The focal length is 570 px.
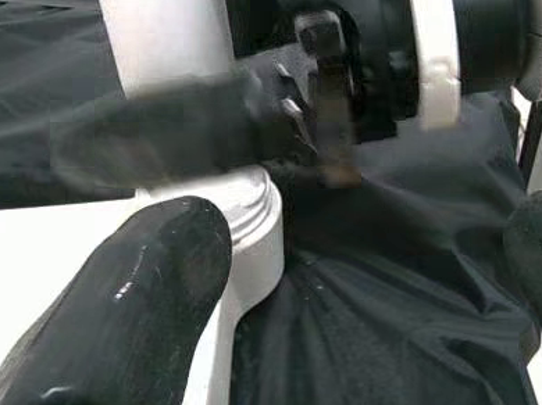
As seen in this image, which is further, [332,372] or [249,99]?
[332,372]

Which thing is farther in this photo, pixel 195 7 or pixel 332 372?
pixel 332 372

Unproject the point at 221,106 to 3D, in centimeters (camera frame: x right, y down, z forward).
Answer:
(-1.3, -2.5, 14.9)

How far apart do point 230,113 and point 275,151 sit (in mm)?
17

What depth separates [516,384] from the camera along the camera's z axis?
0.608ft

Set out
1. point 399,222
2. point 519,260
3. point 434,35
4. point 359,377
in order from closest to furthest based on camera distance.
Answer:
point 519,260, point 434,35, point 359,377, point 399,222

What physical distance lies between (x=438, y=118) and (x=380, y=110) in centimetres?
1.7

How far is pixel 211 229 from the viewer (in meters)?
0.10

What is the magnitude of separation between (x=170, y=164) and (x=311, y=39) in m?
0.05

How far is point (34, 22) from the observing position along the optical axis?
459 millimetres

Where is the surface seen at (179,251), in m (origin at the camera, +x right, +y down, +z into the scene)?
(-0.013, 0.007, 0.083)

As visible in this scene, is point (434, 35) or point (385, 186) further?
point (385, 186)

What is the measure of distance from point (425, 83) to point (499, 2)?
3.0 centimetres

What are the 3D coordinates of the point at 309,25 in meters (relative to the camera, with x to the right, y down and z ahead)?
(0.010, -0.044, 0.138)

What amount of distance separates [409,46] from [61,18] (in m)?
0.40

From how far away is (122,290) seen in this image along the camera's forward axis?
0.07 metres

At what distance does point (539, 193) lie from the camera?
0.09m

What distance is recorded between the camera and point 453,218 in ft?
0.81

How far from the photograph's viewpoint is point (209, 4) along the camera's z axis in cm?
15.1

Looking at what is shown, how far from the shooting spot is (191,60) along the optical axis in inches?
6.04

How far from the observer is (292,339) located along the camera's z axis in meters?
0.20

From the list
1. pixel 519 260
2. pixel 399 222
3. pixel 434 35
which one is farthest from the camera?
pixel 399 222
